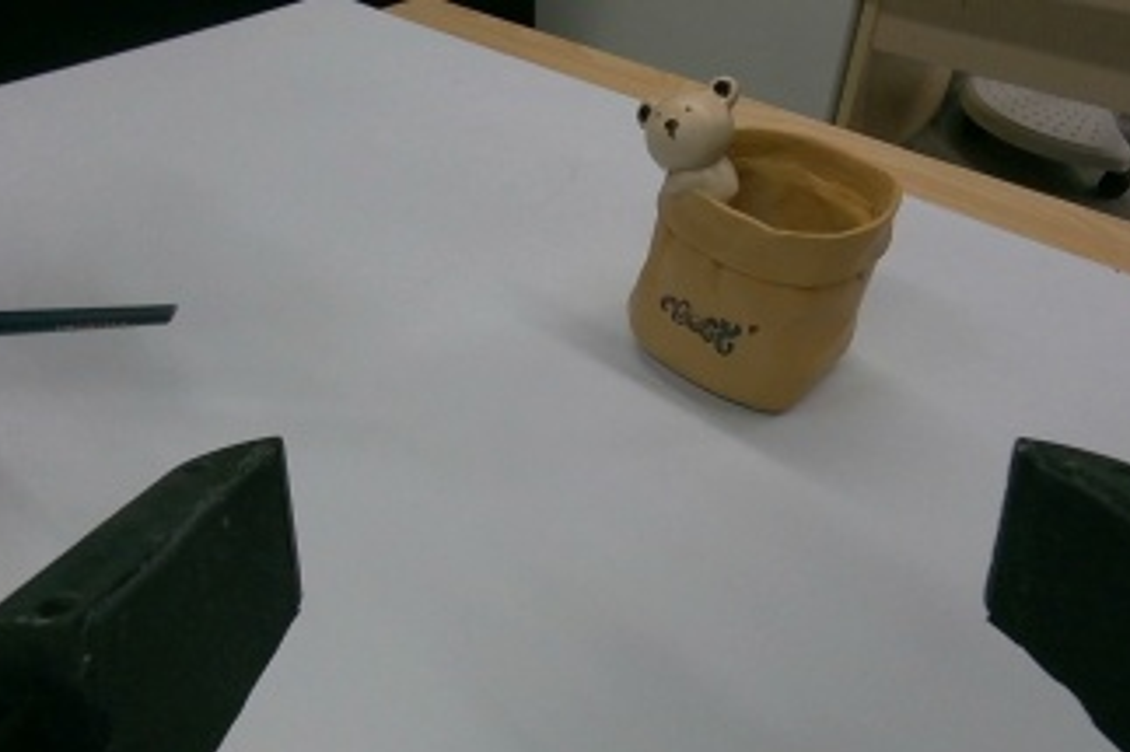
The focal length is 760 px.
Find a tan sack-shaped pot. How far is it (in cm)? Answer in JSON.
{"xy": [760, 264], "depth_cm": 23.7}
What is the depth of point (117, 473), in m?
0.26
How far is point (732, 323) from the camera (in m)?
0.26
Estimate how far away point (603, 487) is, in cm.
25.4
